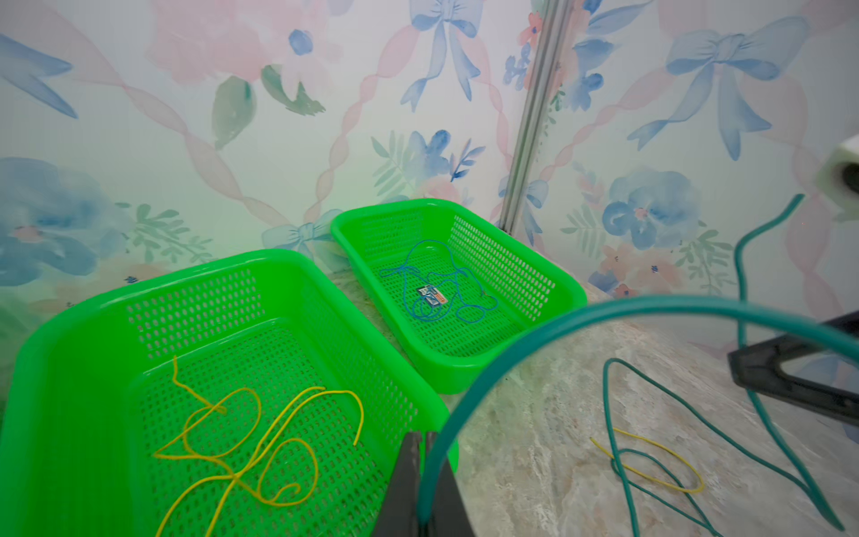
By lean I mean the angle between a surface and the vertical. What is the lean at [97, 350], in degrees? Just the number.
11
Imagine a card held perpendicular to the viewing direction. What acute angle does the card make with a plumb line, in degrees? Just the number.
34
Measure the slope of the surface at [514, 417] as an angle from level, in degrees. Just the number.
0
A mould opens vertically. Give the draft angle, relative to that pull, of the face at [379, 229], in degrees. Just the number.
7
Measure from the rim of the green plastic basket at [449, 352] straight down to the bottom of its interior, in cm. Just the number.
9.4
